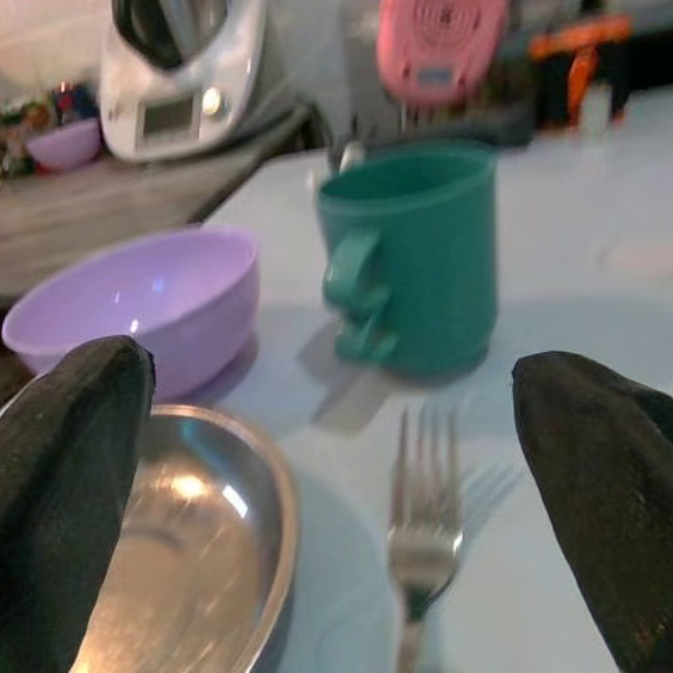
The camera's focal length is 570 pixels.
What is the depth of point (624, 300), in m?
0.297
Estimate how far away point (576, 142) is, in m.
0.518
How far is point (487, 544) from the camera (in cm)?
19.4
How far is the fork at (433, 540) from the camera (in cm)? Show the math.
Physical span: about 2.5 cm
Endpoints: (387, 540), (463, 540)
Span in the image = 463 - 387 = 76 px
Distance = focal length * physical span / span in the image = 570 * 2.5 / 76 = 18.8 cm
